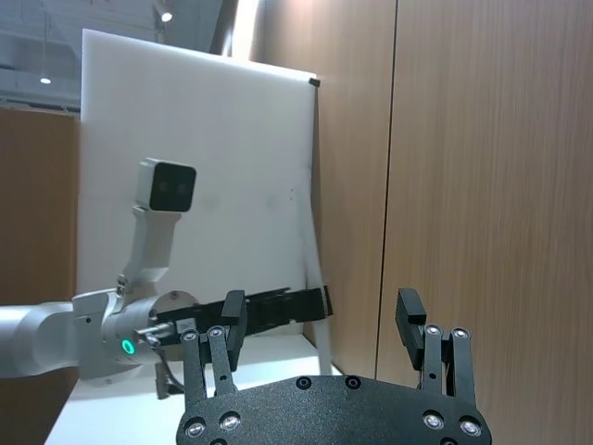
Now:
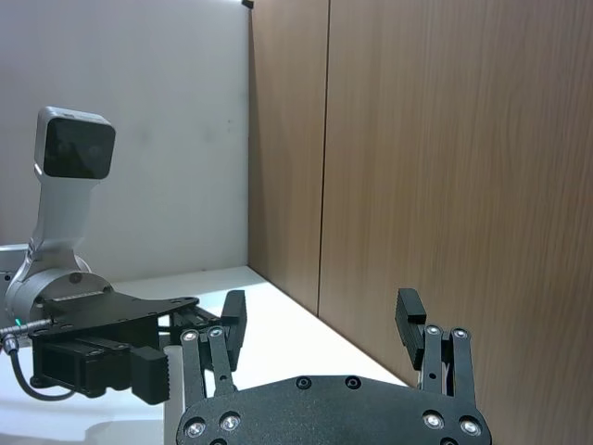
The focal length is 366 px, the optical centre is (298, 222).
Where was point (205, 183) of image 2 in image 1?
[265, 247]
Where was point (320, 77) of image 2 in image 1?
[382, 151]
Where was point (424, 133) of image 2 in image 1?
[494, 214]
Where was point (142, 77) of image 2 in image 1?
[214, 149]
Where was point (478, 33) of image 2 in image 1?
[552, 116]
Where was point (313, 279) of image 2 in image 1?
[371, 357]
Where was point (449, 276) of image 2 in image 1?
[529, 378]
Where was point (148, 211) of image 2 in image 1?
[210, 273]
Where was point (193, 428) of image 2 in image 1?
on the gripper
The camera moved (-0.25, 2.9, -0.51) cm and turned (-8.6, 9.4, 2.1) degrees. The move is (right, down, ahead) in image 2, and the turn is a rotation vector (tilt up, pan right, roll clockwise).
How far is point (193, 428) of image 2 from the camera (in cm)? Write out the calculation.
In image 1: it moves with the camera, so can't triangulate
Depth by eye ≈ 11.4 cm
